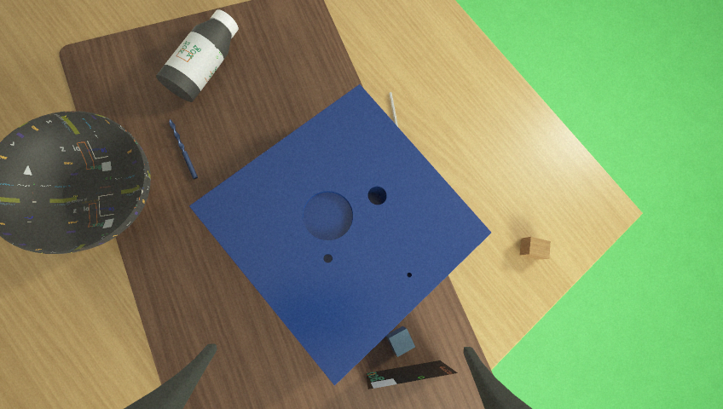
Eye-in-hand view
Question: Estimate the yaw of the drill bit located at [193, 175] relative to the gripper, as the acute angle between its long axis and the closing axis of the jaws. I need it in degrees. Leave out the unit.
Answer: 63

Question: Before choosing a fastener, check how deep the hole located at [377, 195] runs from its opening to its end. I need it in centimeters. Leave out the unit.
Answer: 3

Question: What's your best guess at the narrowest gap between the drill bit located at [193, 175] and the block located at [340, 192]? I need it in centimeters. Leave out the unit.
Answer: 5

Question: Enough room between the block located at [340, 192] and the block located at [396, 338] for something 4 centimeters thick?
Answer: no

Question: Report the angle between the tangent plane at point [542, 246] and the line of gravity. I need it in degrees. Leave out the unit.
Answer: 90

